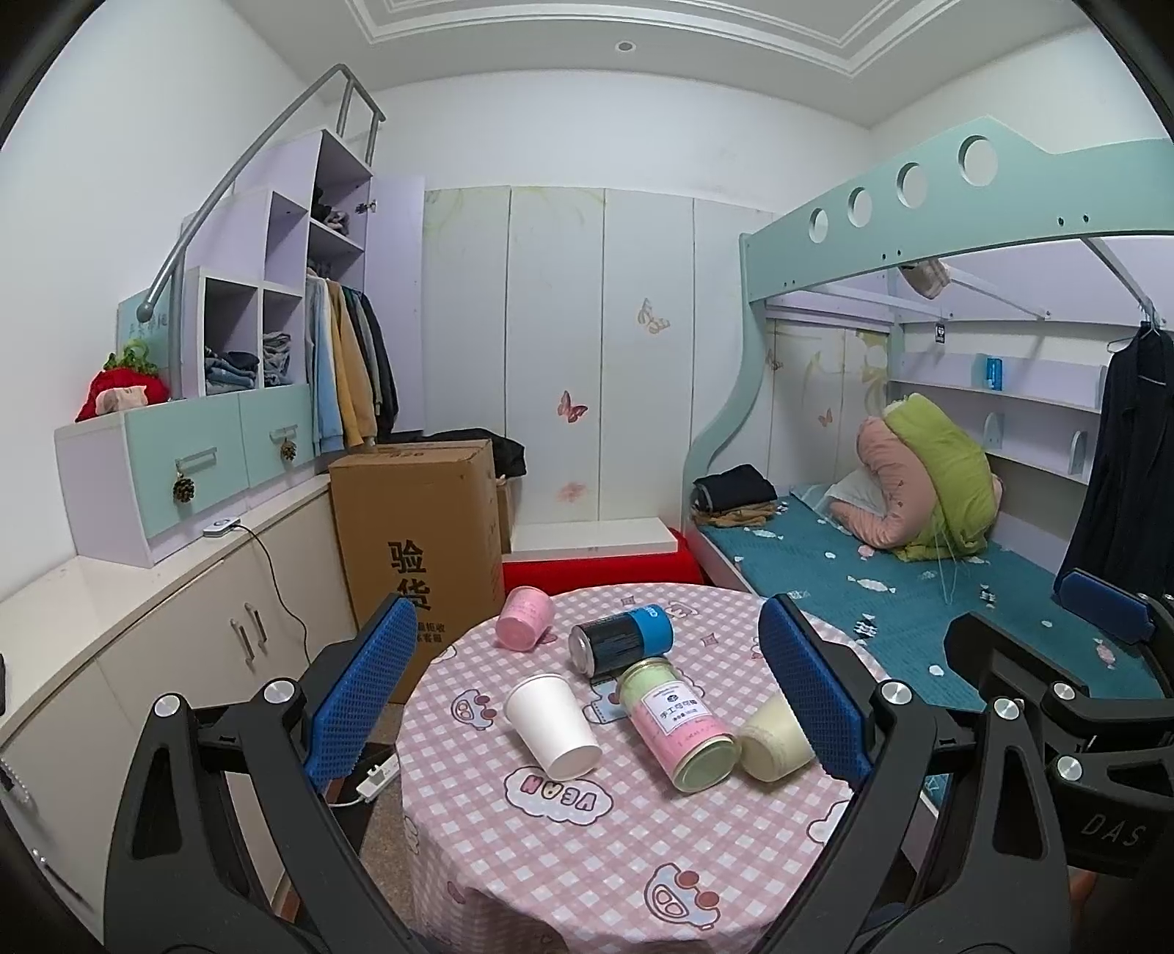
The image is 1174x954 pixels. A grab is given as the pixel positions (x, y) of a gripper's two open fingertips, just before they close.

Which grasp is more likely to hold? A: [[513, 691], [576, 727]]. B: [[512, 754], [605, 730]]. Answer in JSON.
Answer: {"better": "B", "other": "slips"}

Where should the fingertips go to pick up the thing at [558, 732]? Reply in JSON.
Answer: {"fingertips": [[512, 740], [594, 718]]}

